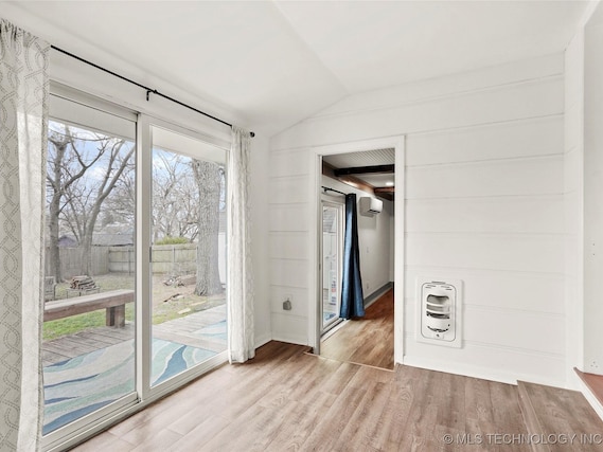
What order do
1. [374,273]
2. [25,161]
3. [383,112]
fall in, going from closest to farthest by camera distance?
[25,161] < [383,112] < [374,273]

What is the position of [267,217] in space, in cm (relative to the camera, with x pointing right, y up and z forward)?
(-38, 10, 367)

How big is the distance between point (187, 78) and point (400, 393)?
2.83 meters

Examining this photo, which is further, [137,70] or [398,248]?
[398,248]

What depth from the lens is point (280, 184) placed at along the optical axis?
3.63 metres

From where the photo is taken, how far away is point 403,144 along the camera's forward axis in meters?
3.01

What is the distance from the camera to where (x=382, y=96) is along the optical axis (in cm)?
314

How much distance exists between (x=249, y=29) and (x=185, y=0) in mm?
436

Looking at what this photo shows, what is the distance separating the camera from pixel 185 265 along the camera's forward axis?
8.83ft

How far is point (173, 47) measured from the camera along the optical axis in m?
2.07

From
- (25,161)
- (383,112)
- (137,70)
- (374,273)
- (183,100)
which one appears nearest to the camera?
(25,161)

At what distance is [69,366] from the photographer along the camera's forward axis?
1933 mm

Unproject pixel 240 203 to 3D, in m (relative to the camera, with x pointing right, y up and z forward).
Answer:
(-0.57, 0.21, 3.05)

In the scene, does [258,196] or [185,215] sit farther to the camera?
[258,196]

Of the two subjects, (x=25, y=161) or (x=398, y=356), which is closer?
(x=25, y=161)

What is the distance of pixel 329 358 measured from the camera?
329cm

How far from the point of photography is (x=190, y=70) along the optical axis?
2.31m

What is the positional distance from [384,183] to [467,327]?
4.06m

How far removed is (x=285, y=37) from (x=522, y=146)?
2002 millimetres

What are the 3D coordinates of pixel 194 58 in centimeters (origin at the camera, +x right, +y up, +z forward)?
(-73, 113, 222)

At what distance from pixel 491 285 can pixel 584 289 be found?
24.4 inches

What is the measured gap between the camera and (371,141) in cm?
318

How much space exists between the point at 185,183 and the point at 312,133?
145 cm
